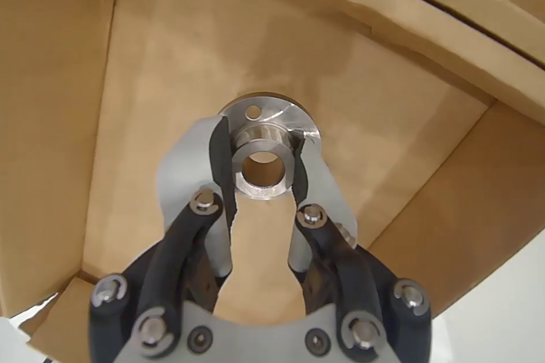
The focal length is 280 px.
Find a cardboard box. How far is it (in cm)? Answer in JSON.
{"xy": [108, 5], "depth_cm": 14.5}
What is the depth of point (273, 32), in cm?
13.9
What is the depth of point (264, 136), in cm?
12.1
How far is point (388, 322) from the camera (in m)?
0.068
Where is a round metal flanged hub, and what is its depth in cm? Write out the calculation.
Pixel: (266, 124)
Edge pixels: (264, 94), (283, 193)
Apparent size = sqrt((283 - 264)^2 + (193 - 94)^2) = 101 px
Actual size: about 4.6 cm
Depth = focal length * actual size / apparent size = 280 * 4.6 / 101 = 12.8 cm
